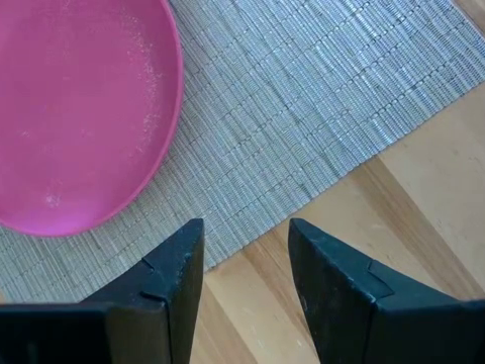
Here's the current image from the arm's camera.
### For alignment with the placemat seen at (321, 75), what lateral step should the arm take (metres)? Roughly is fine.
0.05 m to the right

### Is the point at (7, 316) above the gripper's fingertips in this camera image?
no

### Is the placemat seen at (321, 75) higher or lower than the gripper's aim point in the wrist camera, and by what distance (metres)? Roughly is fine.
0.05 m up

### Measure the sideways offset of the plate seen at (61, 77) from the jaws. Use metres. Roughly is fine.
0.13 m to the left

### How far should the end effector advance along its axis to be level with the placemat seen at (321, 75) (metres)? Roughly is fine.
approximately 0.11 m

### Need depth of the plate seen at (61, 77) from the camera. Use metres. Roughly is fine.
approximately 0.24 m

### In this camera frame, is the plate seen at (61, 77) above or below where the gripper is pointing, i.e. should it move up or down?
up

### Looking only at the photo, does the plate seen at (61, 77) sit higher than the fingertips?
yes

